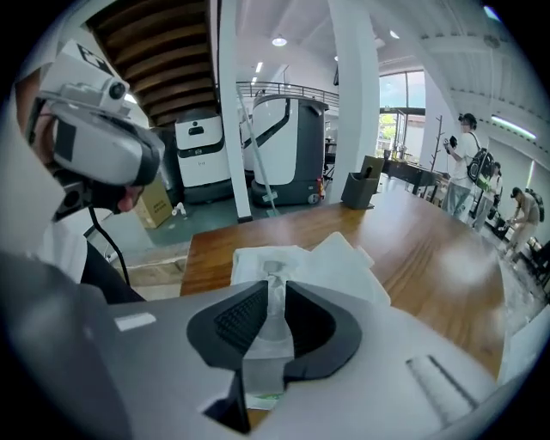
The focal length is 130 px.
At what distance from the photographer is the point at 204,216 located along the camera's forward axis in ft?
4.04

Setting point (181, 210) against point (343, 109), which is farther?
point (181, 210)

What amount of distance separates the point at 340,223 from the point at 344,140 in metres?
0.87

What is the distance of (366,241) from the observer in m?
0.25

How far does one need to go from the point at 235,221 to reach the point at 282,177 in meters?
0.58

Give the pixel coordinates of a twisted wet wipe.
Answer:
(273, 320)

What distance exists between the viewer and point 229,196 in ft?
5.05

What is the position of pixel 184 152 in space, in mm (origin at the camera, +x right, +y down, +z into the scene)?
(-1003, -713, 1152)

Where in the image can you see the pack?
(262, 259)

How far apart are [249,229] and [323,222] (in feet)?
0.62

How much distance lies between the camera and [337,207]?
1.264 feet

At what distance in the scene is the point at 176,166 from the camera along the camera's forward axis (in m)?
1.39

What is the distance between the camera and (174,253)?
82.3 centimetres

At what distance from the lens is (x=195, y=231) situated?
1.02m

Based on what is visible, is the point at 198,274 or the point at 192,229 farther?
the point at 192,229

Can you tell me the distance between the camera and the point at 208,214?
1.25 meters

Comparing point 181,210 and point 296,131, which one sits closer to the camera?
point 296,131

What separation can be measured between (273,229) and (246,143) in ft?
5.96

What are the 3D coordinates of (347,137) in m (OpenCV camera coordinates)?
(0.524, -0.590, 0.798)
